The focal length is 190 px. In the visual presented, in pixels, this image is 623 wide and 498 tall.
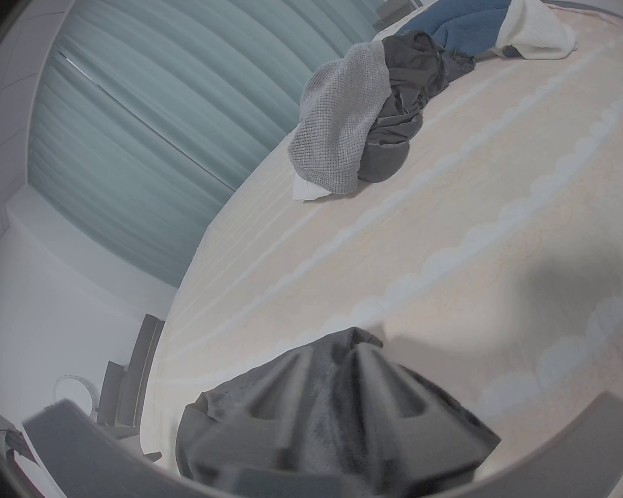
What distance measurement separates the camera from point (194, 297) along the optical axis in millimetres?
552

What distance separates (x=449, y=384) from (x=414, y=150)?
201mm

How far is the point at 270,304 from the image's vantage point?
215 millimetres

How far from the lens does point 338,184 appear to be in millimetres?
187

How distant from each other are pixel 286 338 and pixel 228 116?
4.704 feet

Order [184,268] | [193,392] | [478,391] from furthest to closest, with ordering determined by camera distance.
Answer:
1. [184,268]
2. [193,392]
3. [478,391]

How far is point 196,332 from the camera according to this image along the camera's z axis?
381 mm

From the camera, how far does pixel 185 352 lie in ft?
1.251

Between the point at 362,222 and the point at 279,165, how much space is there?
52.1 centimetres

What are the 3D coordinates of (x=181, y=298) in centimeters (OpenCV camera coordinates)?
(-59.0, 21.8, 78.4)

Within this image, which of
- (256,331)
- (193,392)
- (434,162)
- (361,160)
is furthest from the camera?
(193,392)

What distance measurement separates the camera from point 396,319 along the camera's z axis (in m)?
0.106

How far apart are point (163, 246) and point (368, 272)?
2210 millimetres

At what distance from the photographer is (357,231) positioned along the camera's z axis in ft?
0.563

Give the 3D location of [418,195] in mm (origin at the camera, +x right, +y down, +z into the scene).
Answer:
(85, -44, 139)

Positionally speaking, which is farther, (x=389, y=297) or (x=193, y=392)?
(x=193, y=392)

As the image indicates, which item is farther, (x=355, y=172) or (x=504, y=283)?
(x=355, y=172)

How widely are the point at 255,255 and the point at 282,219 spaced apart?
0.076 metres

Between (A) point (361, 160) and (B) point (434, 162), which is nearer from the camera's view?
(B) point (434, 162)

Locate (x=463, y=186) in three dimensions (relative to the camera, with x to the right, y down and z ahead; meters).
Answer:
(0.108, -0.046, 0.111)

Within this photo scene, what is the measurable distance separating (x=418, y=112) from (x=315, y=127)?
13.7cm

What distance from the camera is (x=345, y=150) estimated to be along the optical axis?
170 mm

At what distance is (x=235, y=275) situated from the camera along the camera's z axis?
354 millimetres
